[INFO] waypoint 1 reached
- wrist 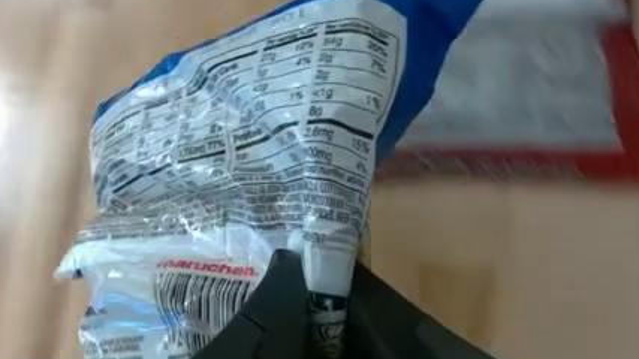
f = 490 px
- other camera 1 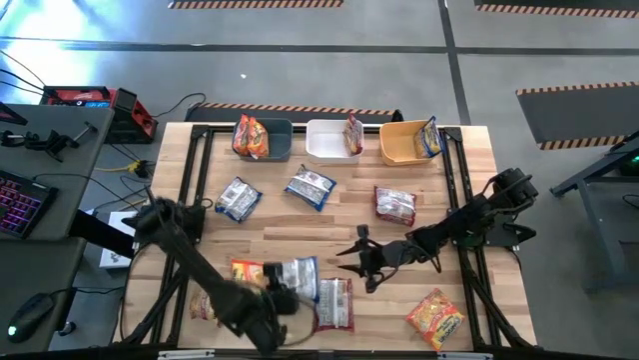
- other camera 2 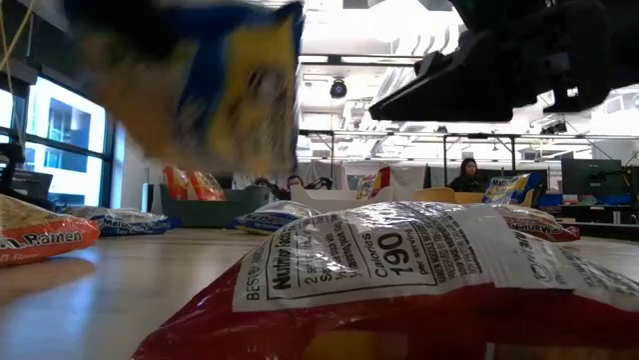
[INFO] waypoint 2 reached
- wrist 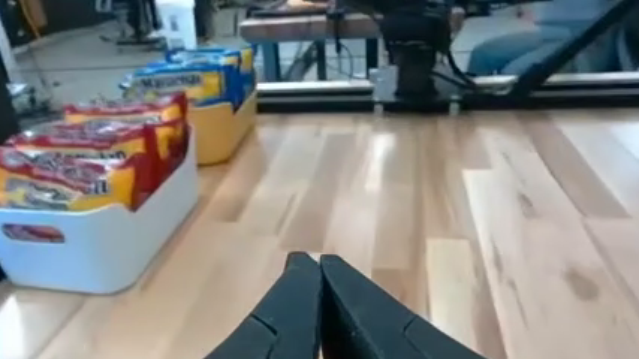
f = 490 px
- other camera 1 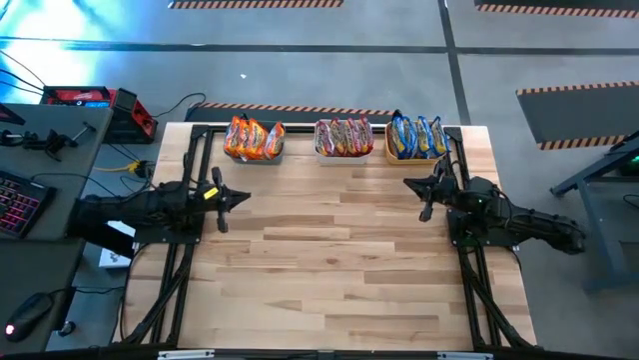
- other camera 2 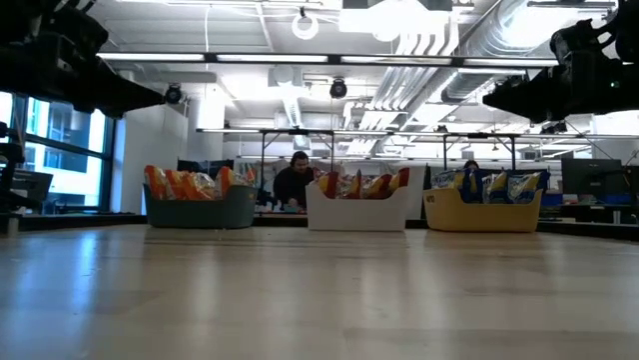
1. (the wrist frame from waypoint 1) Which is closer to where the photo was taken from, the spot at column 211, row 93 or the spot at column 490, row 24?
the spot at column 211, row 93
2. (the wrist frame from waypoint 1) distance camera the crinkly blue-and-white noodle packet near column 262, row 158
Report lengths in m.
about 0.111 meters
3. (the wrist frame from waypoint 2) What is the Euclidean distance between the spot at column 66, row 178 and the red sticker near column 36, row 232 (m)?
about 0.048 meters
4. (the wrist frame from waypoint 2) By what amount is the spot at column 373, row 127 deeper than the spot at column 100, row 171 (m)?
about 0.321 meters
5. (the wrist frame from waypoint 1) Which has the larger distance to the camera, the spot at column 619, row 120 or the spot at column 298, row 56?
the spot at column 619, row 120
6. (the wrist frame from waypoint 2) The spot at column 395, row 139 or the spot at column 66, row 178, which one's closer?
the spot at column 66, row 178
